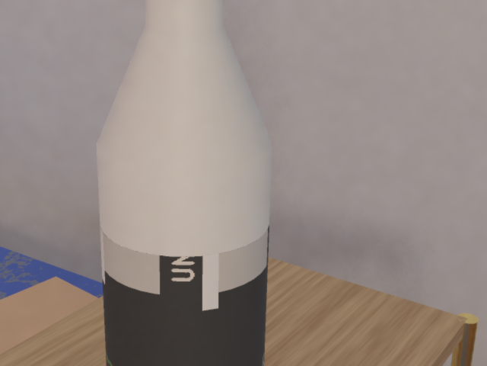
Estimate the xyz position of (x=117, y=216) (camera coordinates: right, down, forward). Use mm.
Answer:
(-52, 14, 319)

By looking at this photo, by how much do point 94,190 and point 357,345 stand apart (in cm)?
83.0

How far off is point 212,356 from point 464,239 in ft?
2.26

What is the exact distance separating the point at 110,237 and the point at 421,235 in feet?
2.37

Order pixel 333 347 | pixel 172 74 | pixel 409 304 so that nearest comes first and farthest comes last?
pixel 172 74 < pixel 333 347 < pixel 409 304

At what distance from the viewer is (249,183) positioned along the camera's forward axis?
0.32 meters

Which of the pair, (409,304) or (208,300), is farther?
(409,304)

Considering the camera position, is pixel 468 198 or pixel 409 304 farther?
pixel 468 198

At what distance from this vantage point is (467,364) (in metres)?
0.57

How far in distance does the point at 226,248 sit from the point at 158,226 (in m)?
0.03

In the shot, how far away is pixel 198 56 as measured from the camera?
0.30m

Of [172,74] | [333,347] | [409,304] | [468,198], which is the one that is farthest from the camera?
[468,198]

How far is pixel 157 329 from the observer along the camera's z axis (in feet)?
1.07

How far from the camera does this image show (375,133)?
982 mm

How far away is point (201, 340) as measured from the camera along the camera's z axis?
1.080ft

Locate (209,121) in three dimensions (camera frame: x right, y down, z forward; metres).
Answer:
(-0.013, -0.024, 0.305)

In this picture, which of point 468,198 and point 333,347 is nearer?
point 333,347

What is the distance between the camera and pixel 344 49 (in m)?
0.97

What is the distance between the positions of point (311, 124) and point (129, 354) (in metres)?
0.72

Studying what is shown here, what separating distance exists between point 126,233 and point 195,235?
0.03m

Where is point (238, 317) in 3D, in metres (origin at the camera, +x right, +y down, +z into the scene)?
(-0.002, 0.058, 0.335)

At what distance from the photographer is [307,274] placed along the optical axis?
2.060 feet

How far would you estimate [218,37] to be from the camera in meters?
0.31
